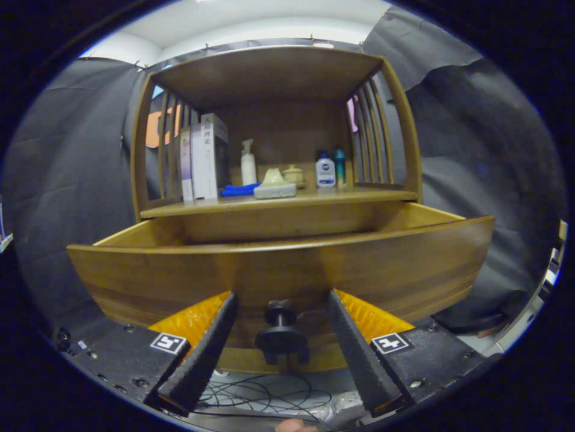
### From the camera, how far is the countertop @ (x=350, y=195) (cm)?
30.9 centimetres

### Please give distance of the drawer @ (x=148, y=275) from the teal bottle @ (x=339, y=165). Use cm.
60.7 centimetres

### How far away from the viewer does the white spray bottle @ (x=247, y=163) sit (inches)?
22.2 inches

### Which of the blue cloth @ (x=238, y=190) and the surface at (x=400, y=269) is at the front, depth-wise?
the surface at (x=400, y=269)

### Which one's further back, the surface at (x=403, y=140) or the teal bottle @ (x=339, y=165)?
the teal bottle @ (x=339, y=165)

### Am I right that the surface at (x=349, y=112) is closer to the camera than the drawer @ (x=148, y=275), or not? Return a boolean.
false

